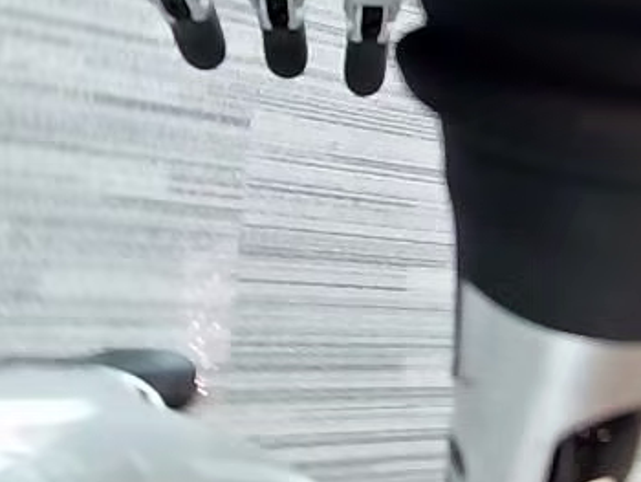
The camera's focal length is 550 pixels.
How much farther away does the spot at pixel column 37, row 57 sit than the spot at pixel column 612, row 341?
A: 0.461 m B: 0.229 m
A
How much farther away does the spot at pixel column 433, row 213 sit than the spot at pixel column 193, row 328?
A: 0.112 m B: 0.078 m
A
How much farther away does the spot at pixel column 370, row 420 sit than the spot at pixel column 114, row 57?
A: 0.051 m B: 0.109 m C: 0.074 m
B
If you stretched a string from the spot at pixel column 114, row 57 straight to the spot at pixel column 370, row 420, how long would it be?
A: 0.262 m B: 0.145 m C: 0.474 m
C
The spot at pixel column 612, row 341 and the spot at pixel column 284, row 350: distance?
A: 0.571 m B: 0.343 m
A
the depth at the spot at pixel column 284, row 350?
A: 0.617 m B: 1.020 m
A
